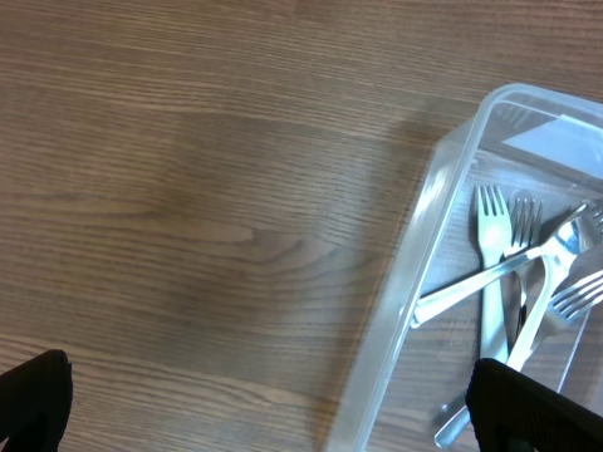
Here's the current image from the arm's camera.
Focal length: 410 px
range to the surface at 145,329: 327 millimetres.
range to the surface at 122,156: 325 millimetres.
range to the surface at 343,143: 334 millimetres.
